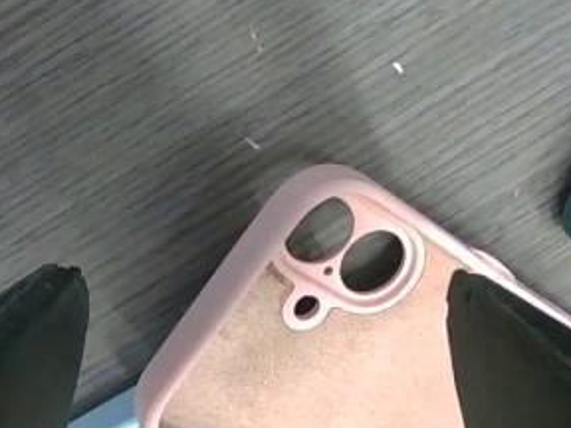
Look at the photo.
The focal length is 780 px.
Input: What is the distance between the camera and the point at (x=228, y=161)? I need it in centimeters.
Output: Estimated at 16.4 centimeters.
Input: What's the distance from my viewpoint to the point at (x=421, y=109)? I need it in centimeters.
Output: The depth is 17.1 centimeters.
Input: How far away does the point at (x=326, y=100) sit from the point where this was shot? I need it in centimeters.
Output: Maybe 16.3 centimeters.
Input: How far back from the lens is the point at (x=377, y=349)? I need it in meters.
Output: Close to 0.197 meters.
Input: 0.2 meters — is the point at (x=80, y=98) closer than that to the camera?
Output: Yes.
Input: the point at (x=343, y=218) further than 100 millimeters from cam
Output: Yes.
